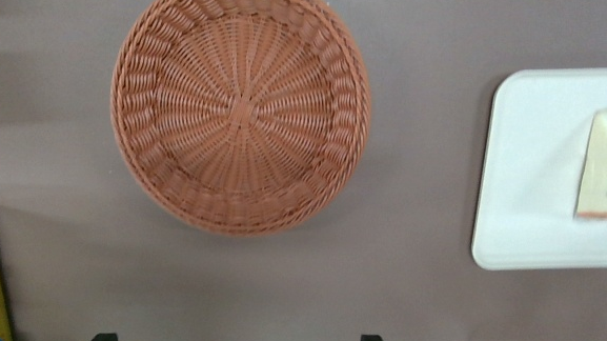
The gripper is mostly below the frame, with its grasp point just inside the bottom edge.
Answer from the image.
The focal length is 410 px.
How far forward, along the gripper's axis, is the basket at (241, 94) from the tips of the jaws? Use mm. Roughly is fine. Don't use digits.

Three hundred fifty-eight millimetres.

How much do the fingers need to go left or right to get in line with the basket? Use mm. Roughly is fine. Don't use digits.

Twenty-four millimetres left.

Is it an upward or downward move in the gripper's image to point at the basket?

Up.

